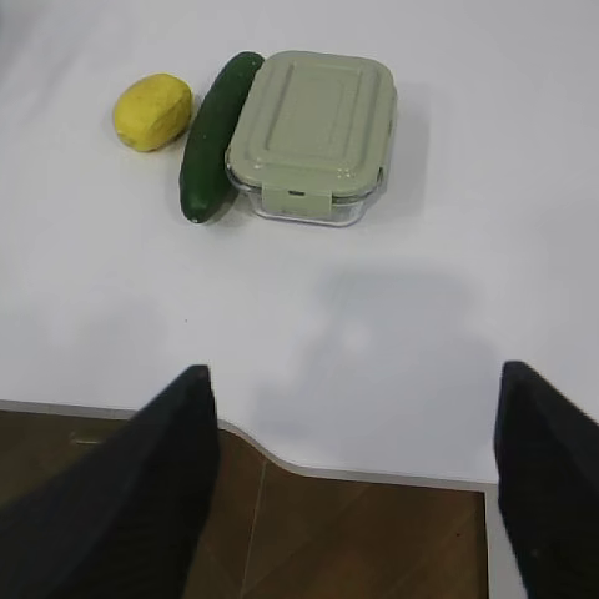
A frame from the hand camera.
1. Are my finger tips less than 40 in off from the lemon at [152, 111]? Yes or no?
Yes.
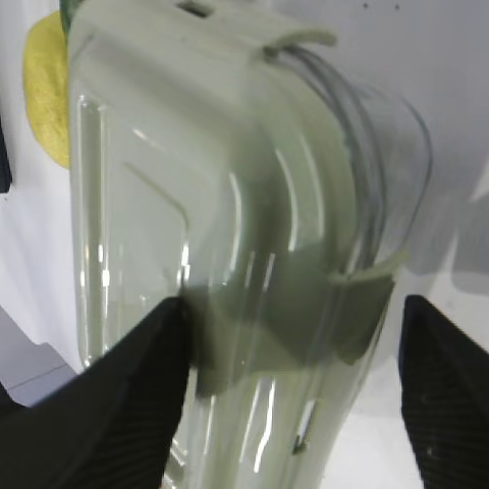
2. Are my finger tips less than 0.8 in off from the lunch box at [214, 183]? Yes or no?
No.
